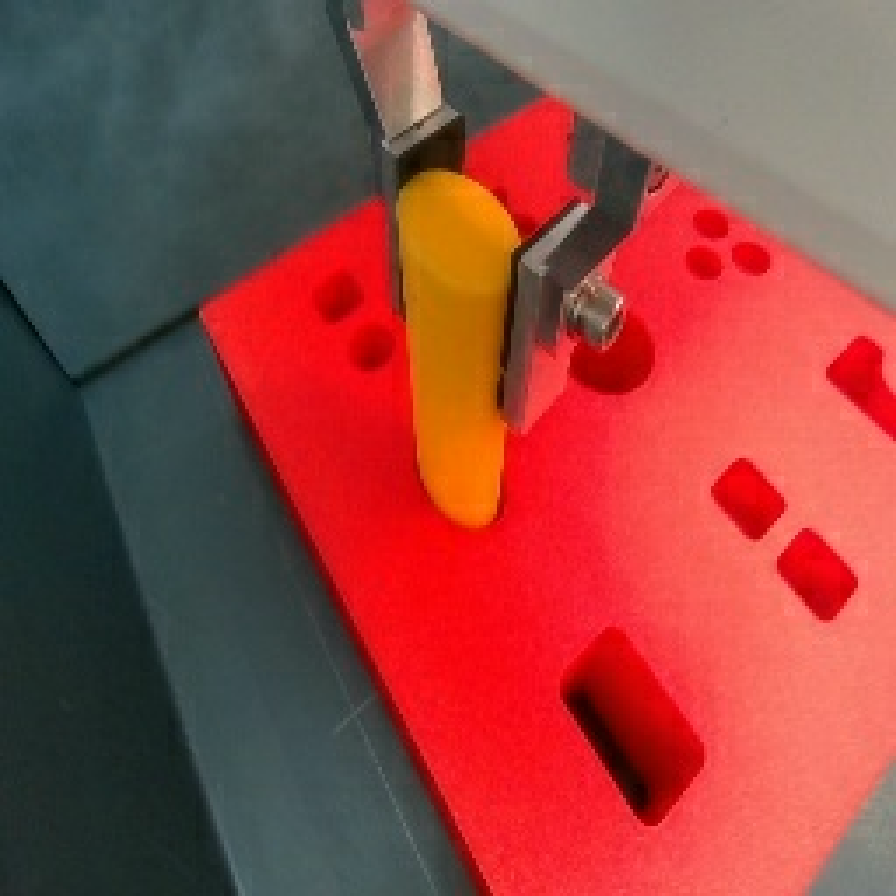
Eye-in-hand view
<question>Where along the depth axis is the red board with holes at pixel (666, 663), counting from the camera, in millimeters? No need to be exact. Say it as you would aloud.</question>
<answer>one hundred fifty-four millimetres</answer>
